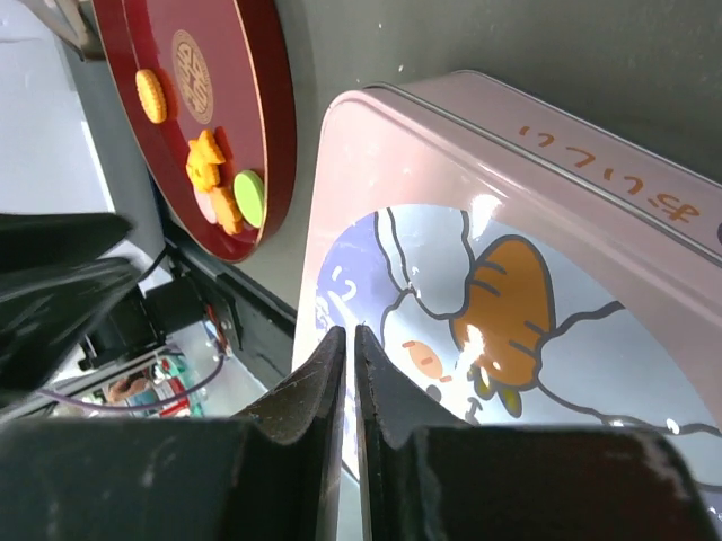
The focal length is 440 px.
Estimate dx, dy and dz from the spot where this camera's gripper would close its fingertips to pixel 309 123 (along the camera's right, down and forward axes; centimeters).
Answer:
(-2.6, -10.8, 10.8)

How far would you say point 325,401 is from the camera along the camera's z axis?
84 millimetres

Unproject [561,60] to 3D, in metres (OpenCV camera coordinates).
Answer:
(0.064, -0.068, 0.140)

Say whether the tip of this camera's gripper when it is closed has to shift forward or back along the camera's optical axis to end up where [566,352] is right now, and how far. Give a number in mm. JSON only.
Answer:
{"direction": "back", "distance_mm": 44}

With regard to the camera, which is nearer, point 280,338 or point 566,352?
point 566,352

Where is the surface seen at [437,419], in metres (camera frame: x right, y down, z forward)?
(0.013, 0.025, 0.075)

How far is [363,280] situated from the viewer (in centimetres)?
16.0

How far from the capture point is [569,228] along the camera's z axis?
9.5 cm

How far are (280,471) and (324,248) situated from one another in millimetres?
132

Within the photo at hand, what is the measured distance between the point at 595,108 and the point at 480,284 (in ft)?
0.234

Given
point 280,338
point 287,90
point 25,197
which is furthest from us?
point 25,197

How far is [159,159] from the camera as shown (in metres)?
0.449

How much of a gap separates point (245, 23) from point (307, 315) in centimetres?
15.2

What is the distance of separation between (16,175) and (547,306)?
79.7 cm

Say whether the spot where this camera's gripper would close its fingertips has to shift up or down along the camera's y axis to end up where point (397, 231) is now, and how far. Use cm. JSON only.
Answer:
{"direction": "up", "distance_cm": 3.3}

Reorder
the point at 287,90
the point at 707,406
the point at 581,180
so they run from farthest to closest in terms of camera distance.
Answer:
the point at 287,90
the point at 581,180
the point at 707,406

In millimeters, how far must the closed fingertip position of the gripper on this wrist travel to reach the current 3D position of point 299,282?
206

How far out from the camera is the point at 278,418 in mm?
74

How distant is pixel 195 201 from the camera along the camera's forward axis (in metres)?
0.444

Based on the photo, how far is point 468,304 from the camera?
0.125 m

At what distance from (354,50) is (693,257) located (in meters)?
0.170

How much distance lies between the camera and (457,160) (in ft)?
0.364

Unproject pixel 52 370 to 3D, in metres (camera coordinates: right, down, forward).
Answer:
(-0.148, 0.046, 0.210)

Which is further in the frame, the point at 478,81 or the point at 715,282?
the point at 478,81

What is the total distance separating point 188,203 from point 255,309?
0.126 meters

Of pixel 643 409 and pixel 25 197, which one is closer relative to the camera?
pixel 643 409

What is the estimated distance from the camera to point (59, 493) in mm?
30
